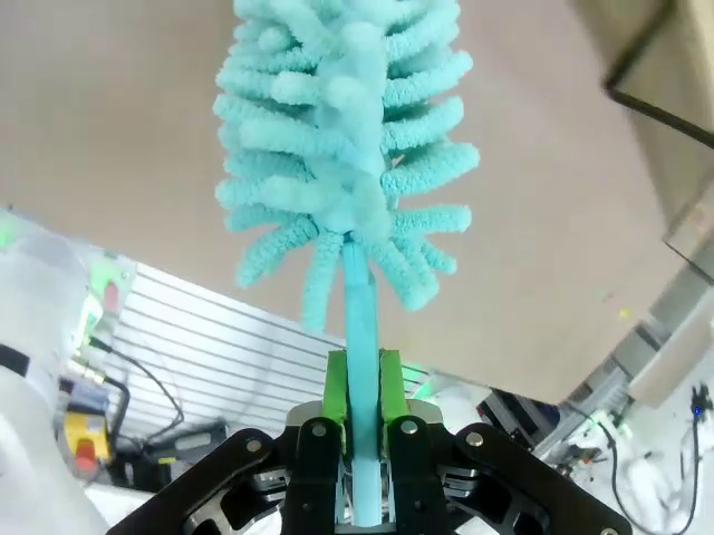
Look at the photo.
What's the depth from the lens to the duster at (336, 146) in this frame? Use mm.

95

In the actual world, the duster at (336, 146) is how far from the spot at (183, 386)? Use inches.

24.6

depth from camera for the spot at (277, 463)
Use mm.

98

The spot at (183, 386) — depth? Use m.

0.607

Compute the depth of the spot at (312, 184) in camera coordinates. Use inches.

3.9

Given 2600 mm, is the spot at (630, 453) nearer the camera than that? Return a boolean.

True

